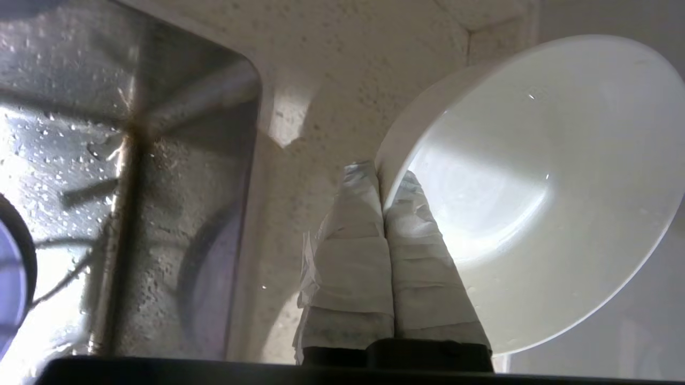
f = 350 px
range to the spot at (85, 344) (metres)	0.326
